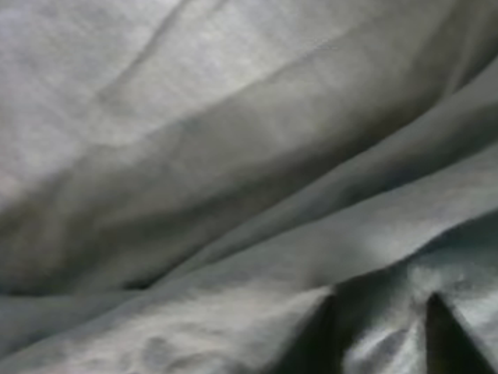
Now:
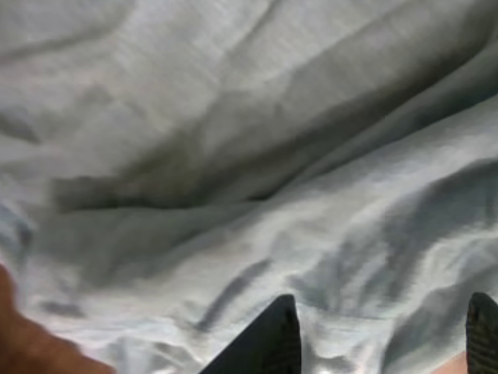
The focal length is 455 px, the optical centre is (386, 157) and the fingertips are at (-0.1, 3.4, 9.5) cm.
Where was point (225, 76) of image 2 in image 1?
[93, 124]
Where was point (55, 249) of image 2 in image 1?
out of view
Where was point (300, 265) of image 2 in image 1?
out of view
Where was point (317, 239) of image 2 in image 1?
[210, 343]
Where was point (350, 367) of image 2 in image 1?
out of view
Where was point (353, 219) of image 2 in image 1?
[253, 323]
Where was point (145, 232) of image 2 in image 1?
out of view
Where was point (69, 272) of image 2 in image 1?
out of view
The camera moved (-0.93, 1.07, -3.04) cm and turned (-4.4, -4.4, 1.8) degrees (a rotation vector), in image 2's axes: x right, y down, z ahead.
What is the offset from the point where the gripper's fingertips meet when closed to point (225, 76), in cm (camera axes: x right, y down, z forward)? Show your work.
Match in image 1: (93, 124)
Lens distortion: small
Without the rotation = (93, 124) rotated by (4.4, 4.4, -1.8) degrees = (137, 99)
Shift in x = 137 - 225 = -88 px
Pixels from centre = 137 - 386 = -249 px
Depth = (focal length * move right - pixels from centre * move ahead) / shift = (455 * (-0.93) - (-249) * (-3.04)) / (-88) = (-423.15 - 756.96) / (-88) = -1180.11 / (-88) = 13.4 cm
Right of the camera = (x - centre x) * depth / focal length = (225 - 386) * 13.4 / 455 = -4.7 cm
Down from the camera = (y - centre y) * depth / focal length = (76 - 157) * 13.4 / 455 = -2.4 cm
From the fingertips = (right, down, depth) - fingertips = (-4.7, -2.4, 13.4) - (-0.1, 3.4, 9.5) = (-4.6, -5.8, 3.9) cm
Would closing now pinch that exact spot? no
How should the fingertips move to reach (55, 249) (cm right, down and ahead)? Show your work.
Match in image 1: out of view, so can't triangulate
Estimated depth: about 15.1 cm
Right of the camera: about -11.2 cm
Down from the camera: about 3.1 cm
From the fingertips = (right, down, depth) - fingertips = (-11.2, 3.1, 15.1) - (-0.1, 3.4, 9.5) = (-11.1, -0.3, 5.6) cm
Would closing now pinch that exact spot? no
